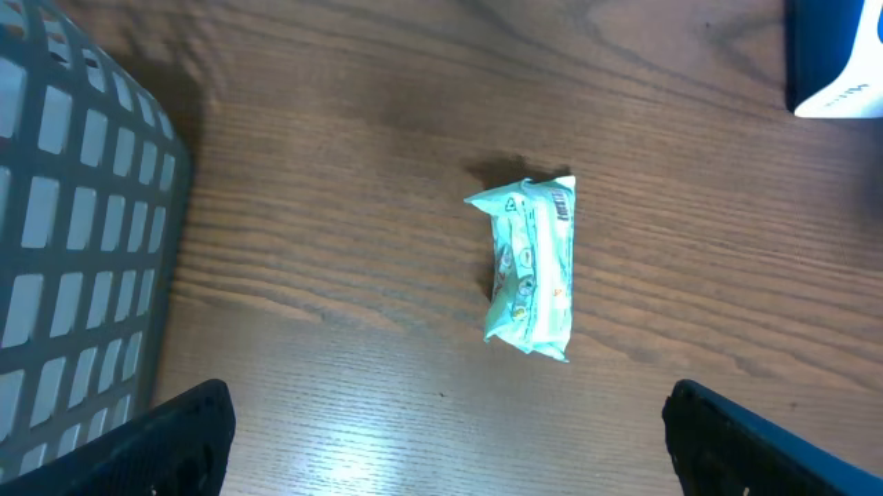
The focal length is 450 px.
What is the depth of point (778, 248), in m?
0.333
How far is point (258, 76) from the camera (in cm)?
31.8
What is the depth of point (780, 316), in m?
0.330
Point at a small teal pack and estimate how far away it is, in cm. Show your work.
Location: (529, 207)
Endpoints: (520, 182), (520, 347)
Size in pixels = 347 - 182 = 165 px
Real size ≈ 10.6 cm
Depth = focal length × real size / size in pixels = 450 × 10.6 / 165 = 28.9 cm
